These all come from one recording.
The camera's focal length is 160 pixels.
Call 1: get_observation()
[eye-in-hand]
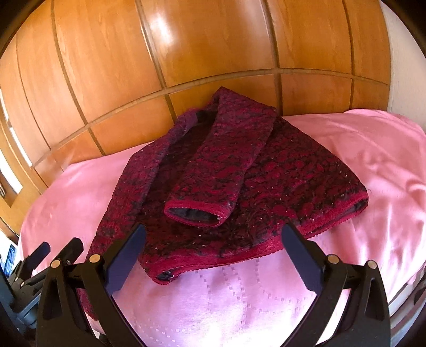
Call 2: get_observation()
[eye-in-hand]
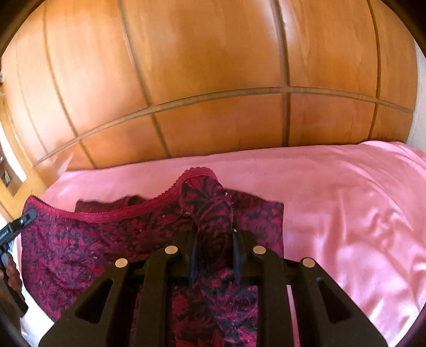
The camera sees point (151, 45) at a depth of 276 mm.
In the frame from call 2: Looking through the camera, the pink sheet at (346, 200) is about 237 mm away.
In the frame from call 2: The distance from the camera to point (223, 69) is 328 mm.
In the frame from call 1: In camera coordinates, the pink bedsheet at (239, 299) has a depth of 146 mm.
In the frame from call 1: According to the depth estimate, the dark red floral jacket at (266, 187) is 227 mm from the camera.
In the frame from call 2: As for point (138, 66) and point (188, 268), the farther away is point (138, 66).
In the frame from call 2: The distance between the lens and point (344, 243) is 179 mm.
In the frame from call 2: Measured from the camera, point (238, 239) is 86 mm away.
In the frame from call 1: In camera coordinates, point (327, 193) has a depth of 186 mm.
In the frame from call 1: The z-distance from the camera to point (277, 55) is 381 mm.
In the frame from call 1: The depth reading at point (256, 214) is 186 mm.
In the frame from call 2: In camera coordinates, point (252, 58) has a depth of 298 mm.
